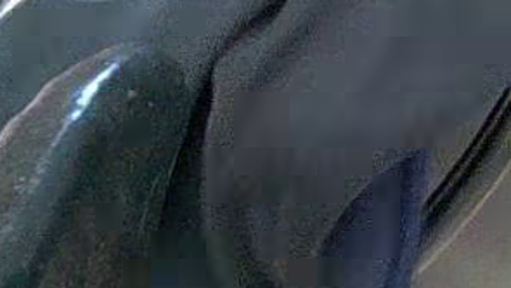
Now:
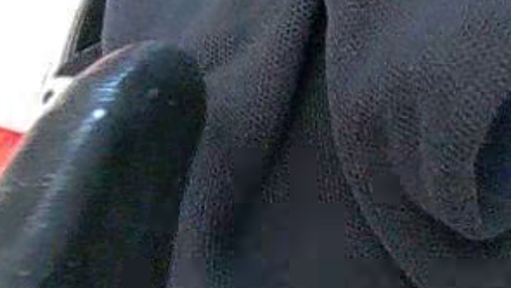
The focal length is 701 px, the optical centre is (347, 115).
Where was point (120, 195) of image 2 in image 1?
on the gripper
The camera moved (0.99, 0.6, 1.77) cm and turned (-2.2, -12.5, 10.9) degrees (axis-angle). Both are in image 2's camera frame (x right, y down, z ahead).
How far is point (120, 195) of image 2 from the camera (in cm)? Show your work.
Match in image 1: it moves with the camera, so can't triangulate
Estimated depth ≈ 7.0 cm
